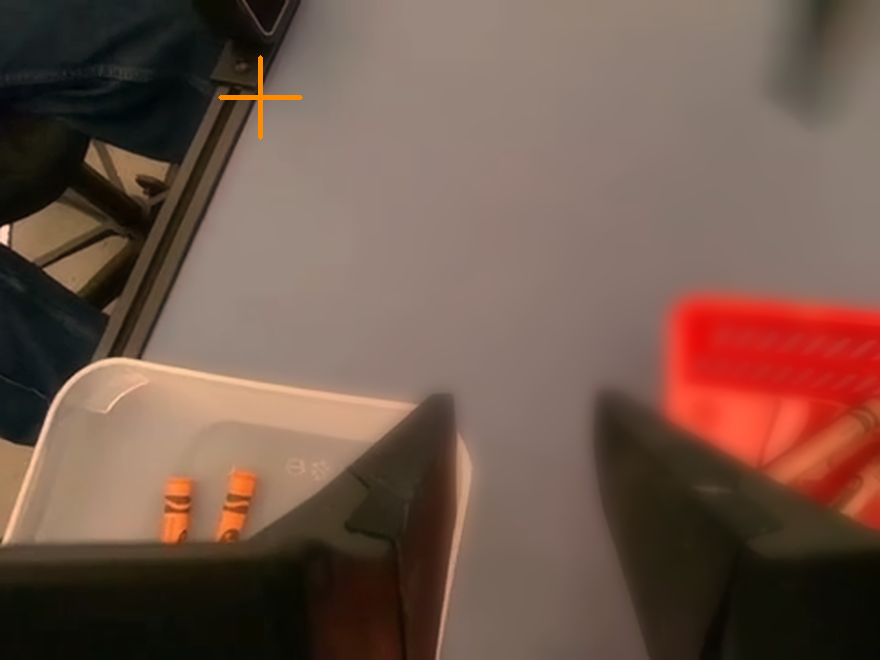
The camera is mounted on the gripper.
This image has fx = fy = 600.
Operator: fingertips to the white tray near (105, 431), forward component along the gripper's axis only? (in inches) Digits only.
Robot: 2.7
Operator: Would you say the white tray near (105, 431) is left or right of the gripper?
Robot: left
